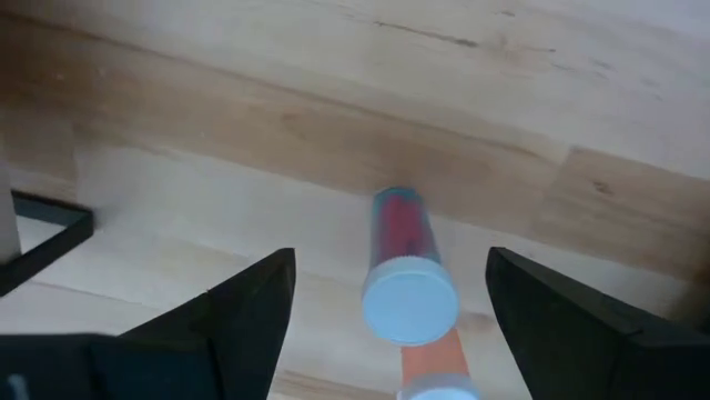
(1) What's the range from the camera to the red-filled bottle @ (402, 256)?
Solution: About 0.102 metres.
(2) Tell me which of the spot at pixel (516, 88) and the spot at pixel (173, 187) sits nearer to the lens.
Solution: The spot at pixel (516, 88).
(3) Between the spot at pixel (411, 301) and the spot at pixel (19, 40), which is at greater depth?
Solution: The spot at pixel (19, 40).
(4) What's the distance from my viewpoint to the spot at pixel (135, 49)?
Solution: About 0.132 metres.
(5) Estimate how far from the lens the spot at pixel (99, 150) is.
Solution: About 0.149 metres.
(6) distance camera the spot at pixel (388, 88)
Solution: About 0.133 metres.
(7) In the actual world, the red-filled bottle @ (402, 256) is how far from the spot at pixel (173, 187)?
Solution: About 0.108 metres.
